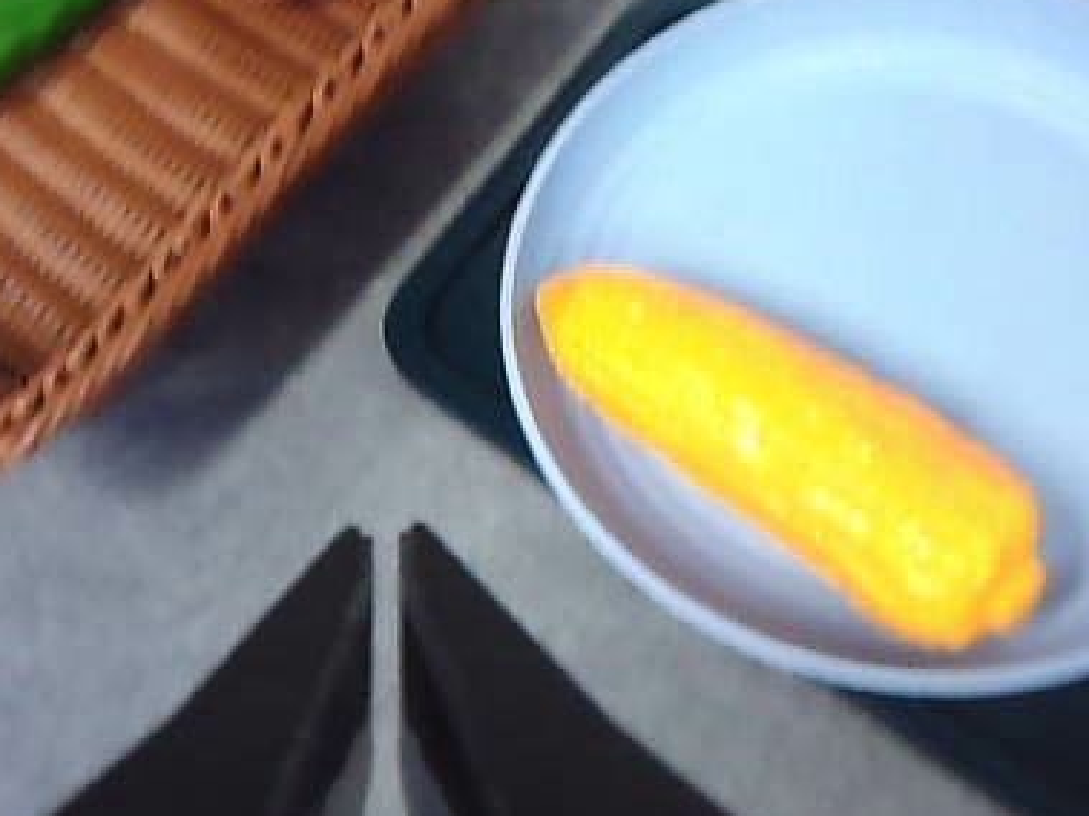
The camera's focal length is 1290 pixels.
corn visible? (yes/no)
Yes
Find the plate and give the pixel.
[903, 170]
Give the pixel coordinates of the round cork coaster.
I'd need a view that shows the round cork coaster, and this one doesn't.
